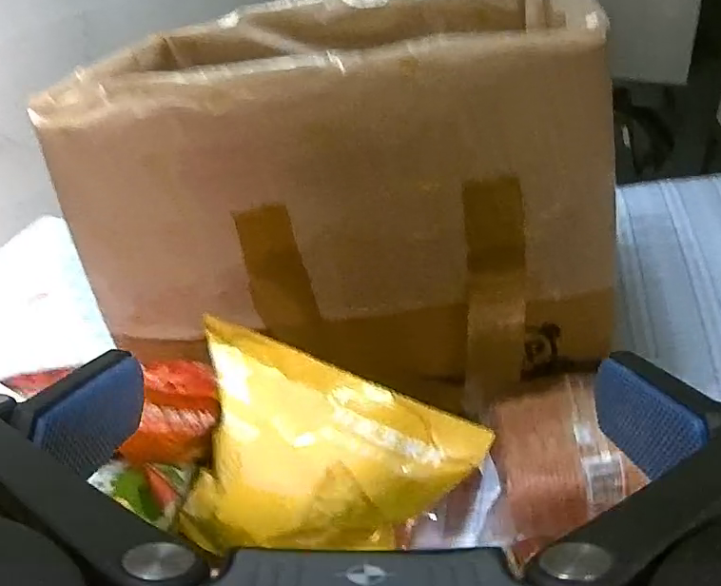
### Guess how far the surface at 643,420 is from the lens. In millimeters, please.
about 106 mm

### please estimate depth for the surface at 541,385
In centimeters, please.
about 37.6 cm

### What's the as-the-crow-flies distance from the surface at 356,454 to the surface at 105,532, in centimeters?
about 21.7 cm

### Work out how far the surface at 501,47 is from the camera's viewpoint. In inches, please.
about 11.6 in

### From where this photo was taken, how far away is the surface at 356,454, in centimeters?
about 27.7 cm

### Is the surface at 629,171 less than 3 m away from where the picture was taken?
yes

